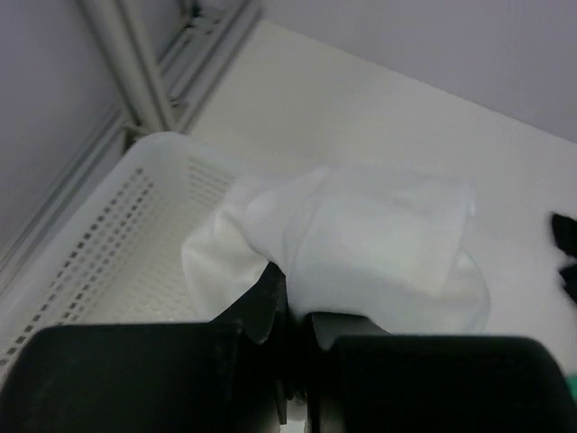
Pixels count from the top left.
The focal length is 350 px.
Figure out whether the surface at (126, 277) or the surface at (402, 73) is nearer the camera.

the surface at (126, 277)

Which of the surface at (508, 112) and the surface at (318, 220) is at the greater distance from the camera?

the surface at (508, 112)

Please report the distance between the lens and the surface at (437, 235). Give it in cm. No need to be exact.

12 cm

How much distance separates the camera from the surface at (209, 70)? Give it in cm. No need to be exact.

51 cm

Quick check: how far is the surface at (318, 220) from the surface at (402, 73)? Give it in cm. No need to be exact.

56 cm

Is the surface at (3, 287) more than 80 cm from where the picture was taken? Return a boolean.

false

